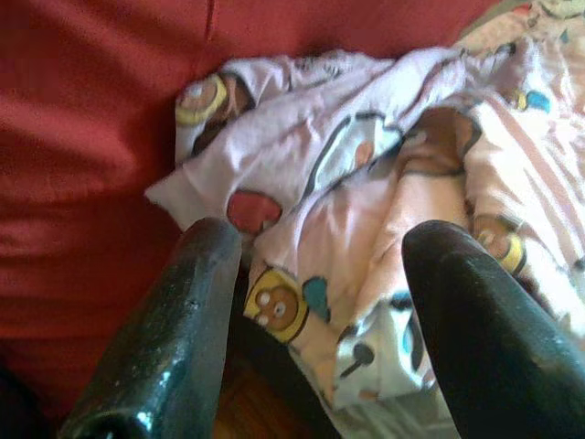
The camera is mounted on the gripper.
Nearer to camera: the surface at (295, 67), or the surface at (69, 165)? surface at (69, 165)
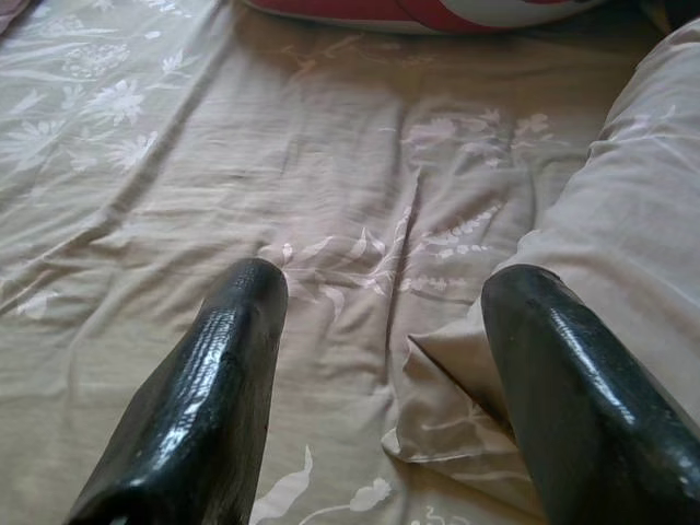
Nearer to camera: the surface at (591, 263), or the surface at (270, 84)? surface at (591, 263)
